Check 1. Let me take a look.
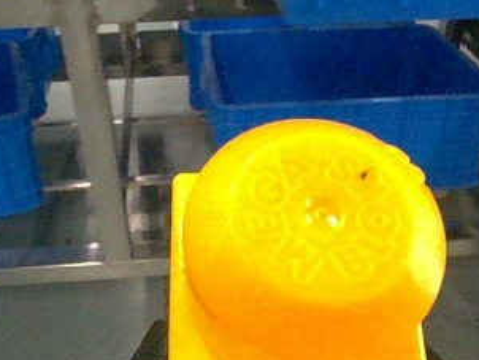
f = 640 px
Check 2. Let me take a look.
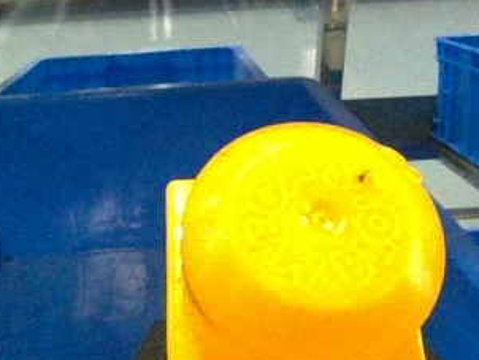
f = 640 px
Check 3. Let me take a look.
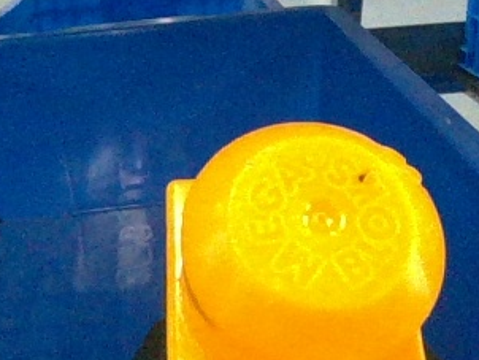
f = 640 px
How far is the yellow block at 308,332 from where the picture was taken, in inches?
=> 2.4
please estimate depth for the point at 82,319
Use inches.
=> 18.3
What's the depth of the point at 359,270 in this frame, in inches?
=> 2.5
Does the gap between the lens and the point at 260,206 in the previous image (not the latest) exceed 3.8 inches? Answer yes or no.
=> no
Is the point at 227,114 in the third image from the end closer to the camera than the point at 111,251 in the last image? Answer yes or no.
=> no
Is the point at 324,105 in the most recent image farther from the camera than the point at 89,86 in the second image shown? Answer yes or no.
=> no
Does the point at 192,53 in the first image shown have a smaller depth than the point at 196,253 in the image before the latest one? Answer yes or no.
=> no
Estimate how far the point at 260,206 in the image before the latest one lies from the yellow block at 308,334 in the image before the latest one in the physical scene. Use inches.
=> 0.5
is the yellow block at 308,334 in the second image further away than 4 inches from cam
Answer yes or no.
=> no
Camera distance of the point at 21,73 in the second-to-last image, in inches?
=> 35.7
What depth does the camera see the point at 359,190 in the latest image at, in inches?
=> 2.6
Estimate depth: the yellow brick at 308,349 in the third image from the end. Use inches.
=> 2.6
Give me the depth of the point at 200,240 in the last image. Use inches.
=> 2.7
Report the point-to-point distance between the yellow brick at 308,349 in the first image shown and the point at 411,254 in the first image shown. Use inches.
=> 0.6
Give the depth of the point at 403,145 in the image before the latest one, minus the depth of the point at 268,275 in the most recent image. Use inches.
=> 40.6
